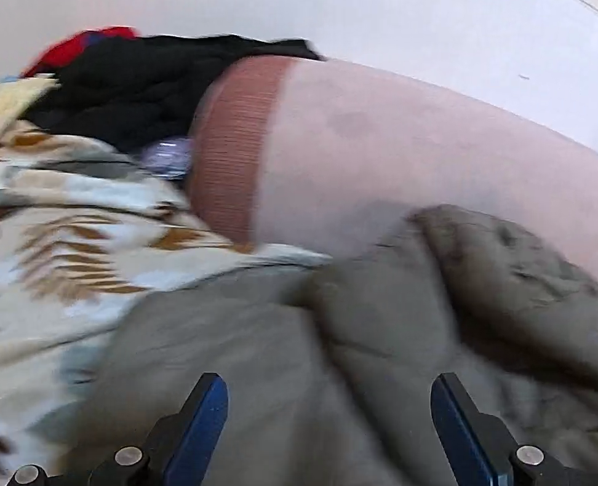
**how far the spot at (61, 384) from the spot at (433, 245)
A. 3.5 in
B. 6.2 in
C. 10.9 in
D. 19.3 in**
C

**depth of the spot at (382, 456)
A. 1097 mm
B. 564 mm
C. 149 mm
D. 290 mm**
C

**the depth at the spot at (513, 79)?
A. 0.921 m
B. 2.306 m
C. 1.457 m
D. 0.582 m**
D

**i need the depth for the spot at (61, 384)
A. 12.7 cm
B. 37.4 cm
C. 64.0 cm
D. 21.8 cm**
D

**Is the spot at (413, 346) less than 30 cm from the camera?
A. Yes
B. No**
A

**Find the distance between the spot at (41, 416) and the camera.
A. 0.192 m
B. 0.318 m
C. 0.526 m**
A

